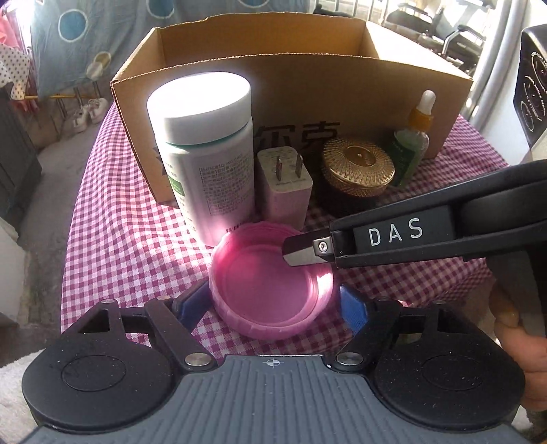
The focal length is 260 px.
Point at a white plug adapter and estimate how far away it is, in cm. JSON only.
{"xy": [283, 181], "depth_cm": 15.1}
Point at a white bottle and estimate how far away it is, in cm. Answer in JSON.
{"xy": [200, 114], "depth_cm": 9.1}
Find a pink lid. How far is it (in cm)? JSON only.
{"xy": [265, 298], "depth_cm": 14.4}
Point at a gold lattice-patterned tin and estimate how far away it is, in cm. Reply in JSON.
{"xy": [356, 167], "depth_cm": 16.6}
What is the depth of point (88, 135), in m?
1.009
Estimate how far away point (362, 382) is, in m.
0.052
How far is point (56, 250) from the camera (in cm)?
62.4
